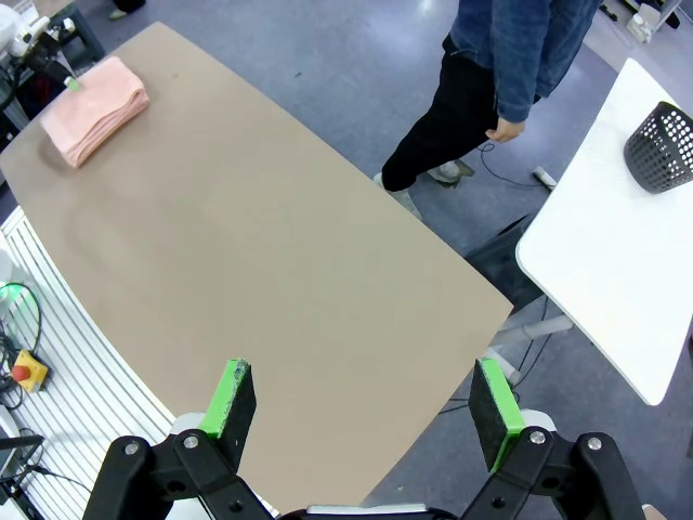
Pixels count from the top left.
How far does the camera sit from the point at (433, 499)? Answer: 148.5 centimetres
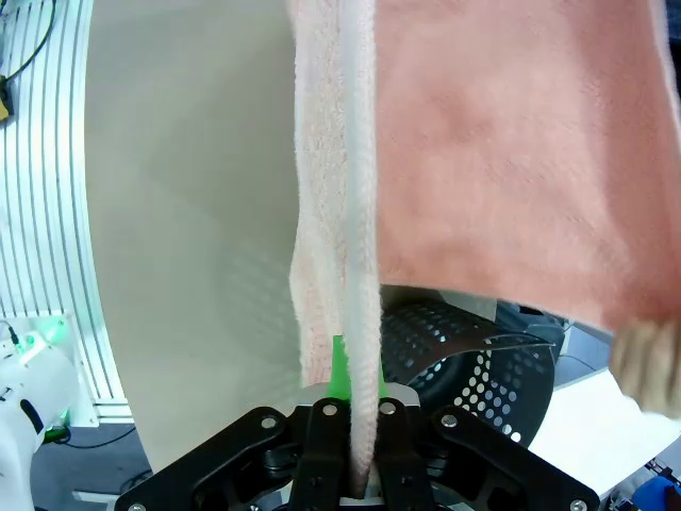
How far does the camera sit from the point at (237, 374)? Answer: 52.3 centimetres
